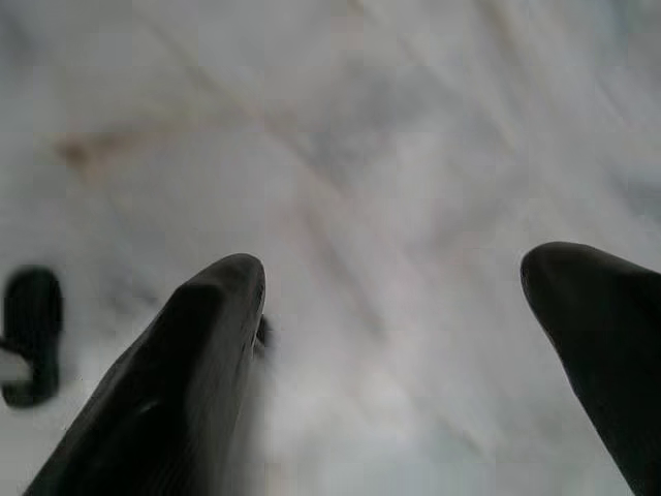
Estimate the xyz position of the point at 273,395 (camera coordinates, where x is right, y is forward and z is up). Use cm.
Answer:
(-9.1, 64.5, -23.1)

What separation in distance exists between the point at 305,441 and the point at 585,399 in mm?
644

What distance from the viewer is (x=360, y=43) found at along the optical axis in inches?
27.52

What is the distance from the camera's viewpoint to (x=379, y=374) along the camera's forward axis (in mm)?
671

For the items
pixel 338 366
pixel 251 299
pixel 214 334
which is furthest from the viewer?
pixel 338 366

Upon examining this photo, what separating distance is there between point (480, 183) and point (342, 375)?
16.08 inches

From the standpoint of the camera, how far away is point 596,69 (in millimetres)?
786

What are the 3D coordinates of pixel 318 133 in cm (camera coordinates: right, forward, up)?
(-2.1, 64.9, 17.2)

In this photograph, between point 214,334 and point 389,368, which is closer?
point 214,334

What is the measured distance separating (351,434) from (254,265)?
0.64 m

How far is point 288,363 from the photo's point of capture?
64.7 centimetres

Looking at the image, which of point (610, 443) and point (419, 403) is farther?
point (419, 403)

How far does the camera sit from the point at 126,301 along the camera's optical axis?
60.8 centimetres

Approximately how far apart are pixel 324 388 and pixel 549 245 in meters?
0.60

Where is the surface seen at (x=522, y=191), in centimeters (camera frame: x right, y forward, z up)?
(34.6, 76.3, 9.7)

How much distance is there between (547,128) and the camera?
0.78m

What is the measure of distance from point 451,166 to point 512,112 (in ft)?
0.56

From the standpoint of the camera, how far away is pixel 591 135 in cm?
78.7

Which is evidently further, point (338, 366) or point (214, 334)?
point (338, 366)

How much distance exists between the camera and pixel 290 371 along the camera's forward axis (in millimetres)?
648

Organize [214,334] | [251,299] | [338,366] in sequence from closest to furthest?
[214,334], [251,299], [338,366]

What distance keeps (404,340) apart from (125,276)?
1.431 ft

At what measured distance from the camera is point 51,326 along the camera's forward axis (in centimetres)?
57.8
